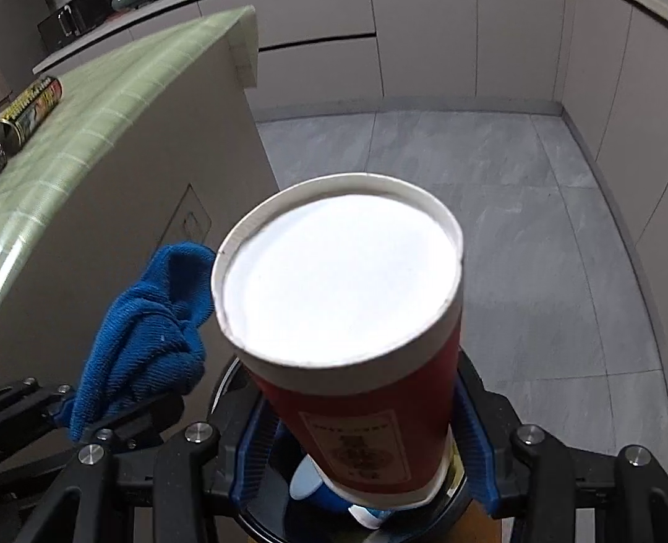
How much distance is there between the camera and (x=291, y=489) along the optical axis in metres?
0.388

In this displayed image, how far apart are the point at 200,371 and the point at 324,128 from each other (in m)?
1.749

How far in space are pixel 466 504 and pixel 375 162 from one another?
1444 mm

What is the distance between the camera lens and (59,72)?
64.72 inches

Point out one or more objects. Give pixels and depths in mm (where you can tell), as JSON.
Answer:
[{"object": "can", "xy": [31, 108]}, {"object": "cloth", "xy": [148, 331], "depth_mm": 157}, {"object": "cup", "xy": [359, 393], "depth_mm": 68}]

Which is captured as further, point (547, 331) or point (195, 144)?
point (547, 331)

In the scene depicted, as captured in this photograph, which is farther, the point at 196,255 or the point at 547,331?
the point at 547,331

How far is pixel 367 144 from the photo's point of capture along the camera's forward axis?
63.63 inches

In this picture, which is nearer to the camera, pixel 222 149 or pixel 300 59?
pixel 222 149

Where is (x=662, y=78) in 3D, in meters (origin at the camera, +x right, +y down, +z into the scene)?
(0.879, -0.522, 0.636)

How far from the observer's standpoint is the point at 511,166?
1.373 m

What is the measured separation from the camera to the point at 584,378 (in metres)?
0.855

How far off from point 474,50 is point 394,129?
0.528 metres

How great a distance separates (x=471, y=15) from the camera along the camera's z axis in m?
1.233

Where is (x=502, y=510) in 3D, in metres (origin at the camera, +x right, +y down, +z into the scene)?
(0.032, 0.048, 0.059)

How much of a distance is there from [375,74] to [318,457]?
1771 millimetres

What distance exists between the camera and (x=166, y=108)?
361 mm

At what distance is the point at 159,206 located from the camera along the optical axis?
40.3 cm
